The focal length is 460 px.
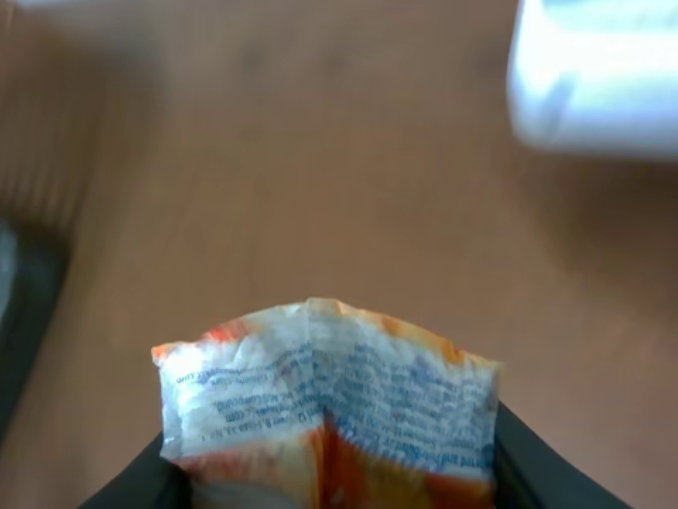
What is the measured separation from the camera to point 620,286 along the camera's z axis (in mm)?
217

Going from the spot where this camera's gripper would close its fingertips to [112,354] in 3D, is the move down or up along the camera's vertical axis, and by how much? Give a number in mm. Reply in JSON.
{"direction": "down", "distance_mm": 47}

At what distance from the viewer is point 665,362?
202mm

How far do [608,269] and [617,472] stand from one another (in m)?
0.091

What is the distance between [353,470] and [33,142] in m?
0.611

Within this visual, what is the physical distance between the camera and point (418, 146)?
28.6cm

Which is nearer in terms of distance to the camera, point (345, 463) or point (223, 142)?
point (345, 463)

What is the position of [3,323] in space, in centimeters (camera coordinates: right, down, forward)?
(-28.0, 5.7, 37.4)

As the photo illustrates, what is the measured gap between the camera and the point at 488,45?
280mm

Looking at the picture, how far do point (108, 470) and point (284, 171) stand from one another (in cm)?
26.2

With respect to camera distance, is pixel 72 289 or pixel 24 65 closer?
pixel 72 289

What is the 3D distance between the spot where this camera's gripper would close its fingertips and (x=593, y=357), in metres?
0.171

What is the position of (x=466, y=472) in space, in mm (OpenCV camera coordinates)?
(18, 30, 63)

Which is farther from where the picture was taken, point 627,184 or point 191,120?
point 191,120

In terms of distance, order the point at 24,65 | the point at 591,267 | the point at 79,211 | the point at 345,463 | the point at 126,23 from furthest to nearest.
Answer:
1. the point at 24,65
2. the point at 126,23
3. the point at 79,211
4. the point at 591,267
5. the point at 345,463

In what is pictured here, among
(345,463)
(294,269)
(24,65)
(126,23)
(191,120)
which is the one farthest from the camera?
(24,65)

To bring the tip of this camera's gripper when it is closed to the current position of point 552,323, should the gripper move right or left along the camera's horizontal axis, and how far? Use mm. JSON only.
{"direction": "right", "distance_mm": 107}

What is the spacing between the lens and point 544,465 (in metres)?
0.061

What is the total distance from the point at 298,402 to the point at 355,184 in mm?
244

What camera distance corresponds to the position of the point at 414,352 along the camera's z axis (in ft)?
0.234

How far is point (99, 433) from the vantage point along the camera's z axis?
0.355 metres

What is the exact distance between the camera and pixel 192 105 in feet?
1.325

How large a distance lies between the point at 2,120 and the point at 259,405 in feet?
2.309

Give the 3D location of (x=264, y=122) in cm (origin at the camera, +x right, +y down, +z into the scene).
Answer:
(-5.8, -10.3, 35.6)

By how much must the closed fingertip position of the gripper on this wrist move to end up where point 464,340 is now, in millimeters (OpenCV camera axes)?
(68, 11, 149)

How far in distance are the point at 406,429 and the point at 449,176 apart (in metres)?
0.224

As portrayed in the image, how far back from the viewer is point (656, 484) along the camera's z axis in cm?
19.4
